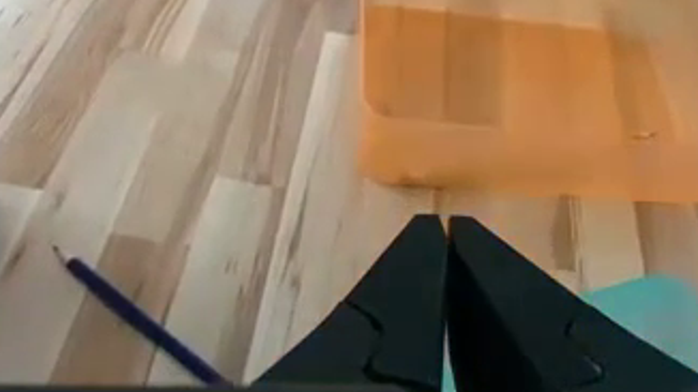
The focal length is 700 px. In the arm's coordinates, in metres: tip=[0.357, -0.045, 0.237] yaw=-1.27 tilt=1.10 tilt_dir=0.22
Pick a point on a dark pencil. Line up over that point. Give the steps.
Dark pencil: at (114, 298)
Where the gripper would land: below the image
Error right in the image: about -0.112 m
Error up in the image: about 0.113 m
Image right, in the arm's axes = (cos(yaw), sin(yaw)) = (cos(-1.27), sin(-1.27)) = (0.296, -0.955)
Image up, in the arm's axes = (-sin(yaw), cos(yaw)) = (0.955, 0.296)
Move = error right * image right + error up * image up = -0.112 * (0.296, -0.955) + 0.113 * (0.955, 0.296) = (0.075, 0.140) m
Target = tip + move = (0.357, -0.045) + (0.075, 0.140) = (0.432, 0.095) m
Length of the move = sqrt(0.075^2 + 0.140^2) = 0.159 m
Lined up already (within 0.02 m)? 0.159 >= 0.02, so no
